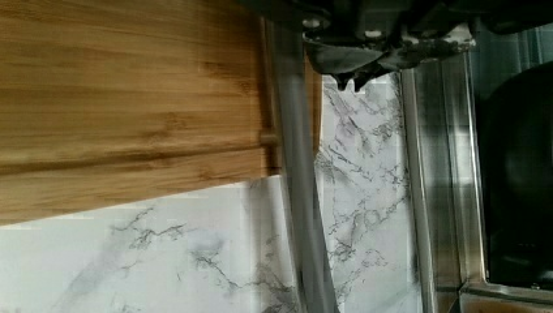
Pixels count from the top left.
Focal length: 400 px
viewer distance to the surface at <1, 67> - 120 mm
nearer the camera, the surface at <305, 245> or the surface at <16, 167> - the surface at <16, 167>
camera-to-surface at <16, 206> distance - 121 mm
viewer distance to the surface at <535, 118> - 305 mm
